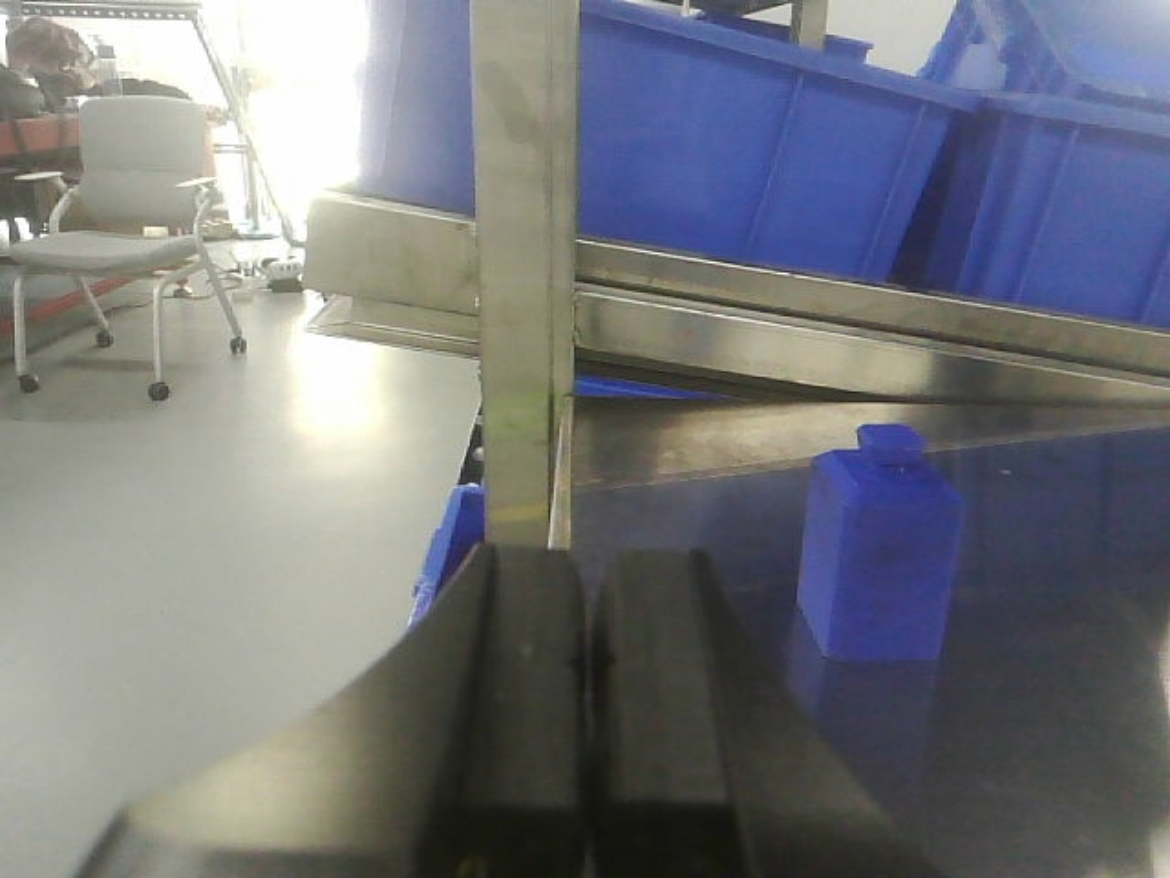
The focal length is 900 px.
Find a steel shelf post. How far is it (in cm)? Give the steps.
Pixel: (525, 275)
Edge pixels: (479, 274), (574, 274)
Apparent size = 574 − 479 = 95 px
Physical size ≈ 6.3 cm
Depth = focal length × physical size / apparent size = 900 × 6.3 / 95 = 59.7 cm
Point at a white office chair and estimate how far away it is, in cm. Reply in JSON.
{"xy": [127, 202], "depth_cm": 286.0}
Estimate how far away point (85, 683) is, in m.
1.47
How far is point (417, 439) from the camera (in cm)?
241.6
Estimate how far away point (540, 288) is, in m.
0.59
